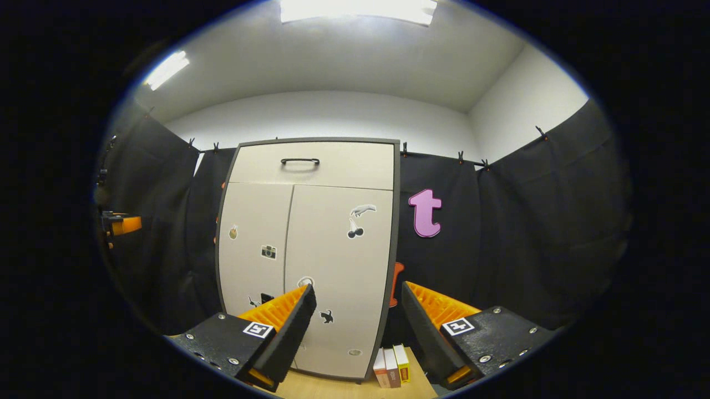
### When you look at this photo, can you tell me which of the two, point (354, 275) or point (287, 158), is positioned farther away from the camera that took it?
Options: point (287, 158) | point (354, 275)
point (287, 158)

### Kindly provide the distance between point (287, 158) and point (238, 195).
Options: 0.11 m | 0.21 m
0.21 m

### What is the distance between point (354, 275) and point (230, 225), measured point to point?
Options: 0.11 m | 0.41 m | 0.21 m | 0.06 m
0.41 m

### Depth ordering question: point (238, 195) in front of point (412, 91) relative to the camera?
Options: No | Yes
Yes

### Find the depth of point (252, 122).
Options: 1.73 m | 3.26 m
1.73 m

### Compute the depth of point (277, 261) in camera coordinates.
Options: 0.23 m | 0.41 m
0.41 m

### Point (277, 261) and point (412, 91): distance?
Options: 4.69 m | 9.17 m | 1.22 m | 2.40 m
2.40 m

